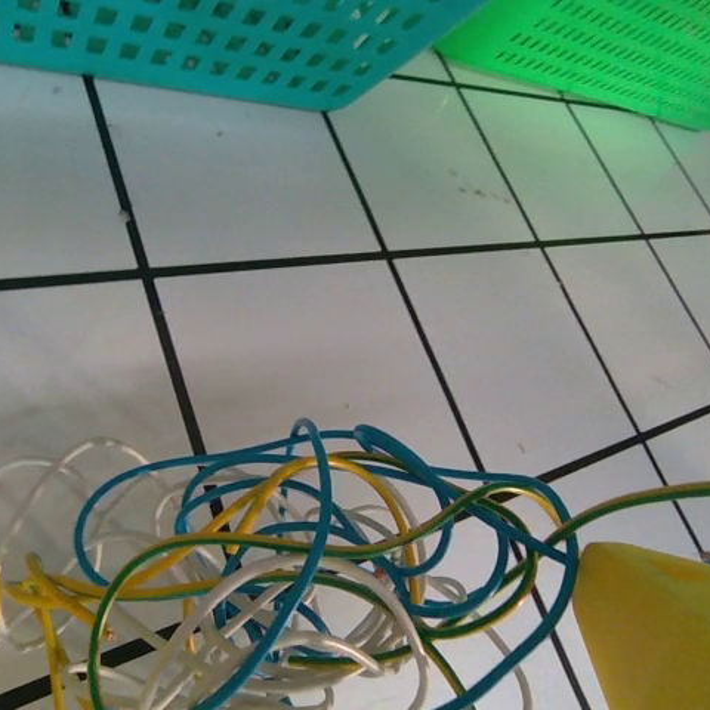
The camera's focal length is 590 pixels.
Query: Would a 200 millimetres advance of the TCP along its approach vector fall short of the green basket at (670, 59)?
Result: Yep.
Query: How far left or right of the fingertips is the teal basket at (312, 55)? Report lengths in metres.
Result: About 0.011 metres to the right.
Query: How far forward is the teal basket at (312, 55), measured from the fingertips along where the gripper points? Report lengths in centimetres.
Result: The teal basket at (312, 55) is 16.1 centimetres ahead.
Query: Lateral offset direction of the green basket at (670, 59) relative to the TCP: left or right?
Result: Right for the green basket at (670, 59).
